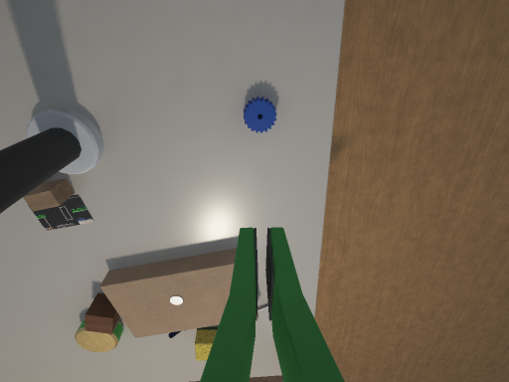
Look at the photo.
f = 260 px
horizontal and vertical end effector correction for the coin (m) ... left by 0.14, down by 0.34
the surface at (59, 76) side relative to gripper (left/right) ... left
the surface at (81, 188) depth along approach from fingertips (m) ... 0.28
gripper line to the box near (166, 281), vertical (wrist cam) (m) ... down by 0.29
